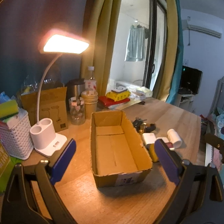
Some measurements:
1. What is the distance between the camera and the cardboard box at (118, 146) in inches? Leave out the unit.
12.9
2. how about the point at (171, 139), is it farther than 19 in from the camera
No
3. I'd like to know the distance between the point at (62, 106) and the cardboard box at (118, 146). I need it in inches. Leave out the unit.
9.3
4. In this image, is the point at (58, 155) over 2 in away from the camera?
Yes
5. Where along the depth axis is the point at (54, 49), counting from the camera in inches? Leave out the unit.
5.6
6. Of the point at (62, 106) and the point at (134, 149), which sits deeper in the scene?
point at (62, 106)
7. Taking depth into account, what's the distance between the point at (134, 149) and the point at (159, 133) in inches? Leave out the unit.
6.9
